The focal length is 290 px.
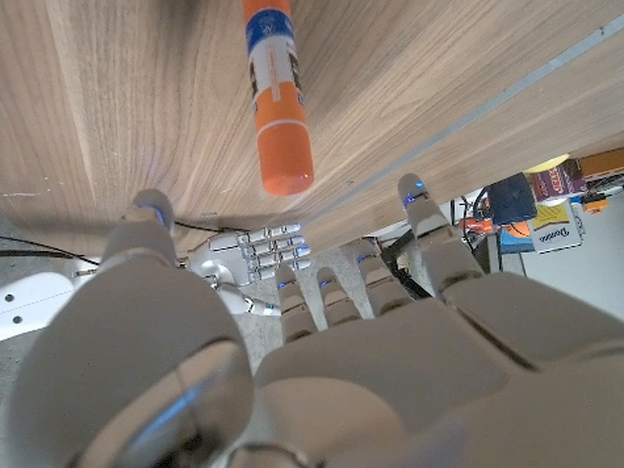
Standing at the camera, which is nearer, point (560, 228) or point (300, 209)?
point (300, 209)

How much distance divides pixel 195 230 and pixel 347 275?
81.9 centimetres

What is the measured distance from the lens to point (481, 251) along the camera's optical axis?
789mm

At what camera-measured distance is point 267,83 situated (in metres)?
0.149

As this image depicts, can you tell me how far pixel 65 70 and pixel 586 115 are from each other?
51.2 cm

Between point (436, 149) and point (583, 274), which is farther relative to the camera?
point (583, 274)

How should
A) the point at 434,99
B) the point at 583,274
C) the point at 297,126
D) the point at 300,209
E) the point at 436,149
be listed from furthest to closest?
1. the point at 583,274
2. the point at 300,209
3. the point at 436,149
4. the point at 434,99
5. the point at 297,126

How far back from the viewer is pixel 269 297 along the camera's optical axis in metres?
1.016

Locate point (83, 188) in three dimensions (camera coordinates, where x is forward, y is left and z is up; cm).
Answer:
(32.5, 27.3, 4.9)

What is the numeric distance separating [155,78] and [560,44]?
0.310m

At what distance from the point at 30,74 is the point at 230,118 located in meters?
0.137

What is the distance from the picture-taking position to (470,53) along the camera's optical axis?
0.242 metres

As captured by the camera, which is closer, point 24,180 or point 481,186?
point 24,180

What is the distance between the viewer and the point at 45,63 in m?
0.175

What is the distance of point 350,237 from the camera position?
0.819 metres

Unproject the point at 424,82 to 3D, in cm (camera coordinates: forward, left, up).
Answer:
(26.3, -9.4, 11.8)

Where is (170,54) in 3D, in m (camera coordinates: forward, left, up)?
(0.188, 0.094, 0.108)

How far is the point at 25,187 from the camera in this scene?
300 mm

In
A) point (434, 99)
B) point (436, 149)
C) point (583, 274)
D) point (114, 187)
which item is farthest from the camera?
point (583, 274)

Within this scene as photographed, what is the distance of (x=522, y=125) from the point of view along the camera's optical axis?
36.8cm

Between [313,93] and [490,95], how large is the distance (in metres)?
0.176

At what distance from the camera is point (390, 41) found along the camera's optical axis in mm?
215

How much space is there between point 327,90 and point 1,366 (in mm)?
896
